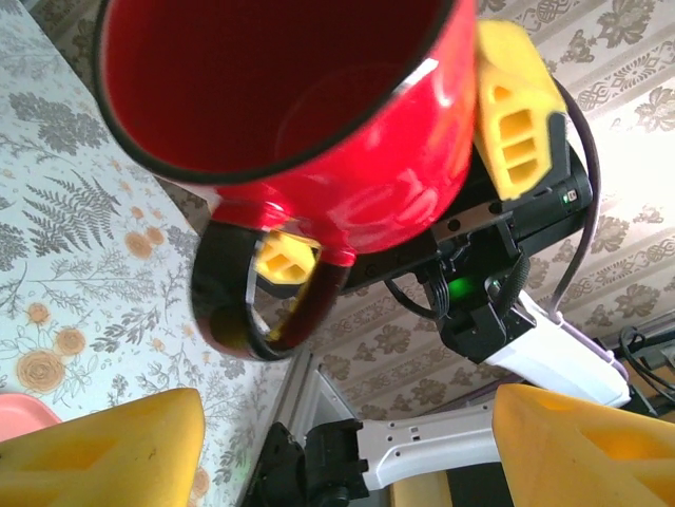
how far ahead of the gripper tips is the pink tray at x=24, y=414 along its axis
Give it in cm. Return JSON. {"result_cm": 17.0}
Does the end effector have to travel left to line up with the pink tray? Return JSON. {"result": true}
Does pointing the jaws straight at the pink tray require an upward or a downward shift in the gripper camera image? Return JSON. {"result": "down"}
